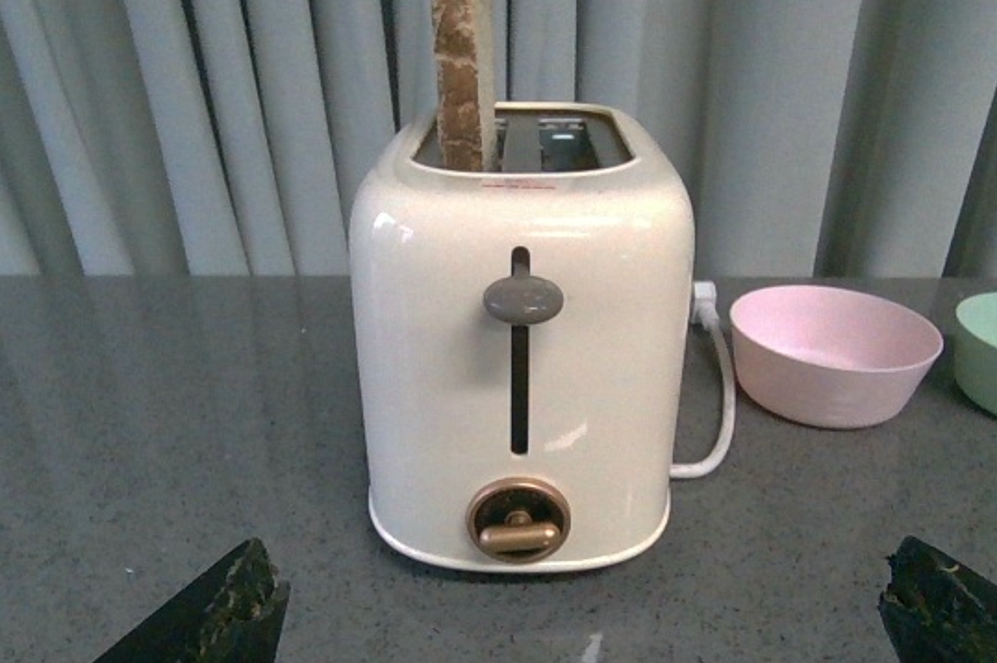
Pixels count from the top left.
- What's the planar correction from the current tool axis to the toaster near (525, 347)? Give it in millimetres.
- Left: 2 millimetres, down: 35 millimetres.
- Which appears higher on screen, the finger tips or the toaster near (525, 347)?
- The toaster near (525, 347).
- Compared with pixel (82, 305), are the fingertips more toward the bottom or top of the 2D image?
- Bottom.
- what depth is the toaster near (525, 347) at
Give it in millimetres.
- 235 millimetres.
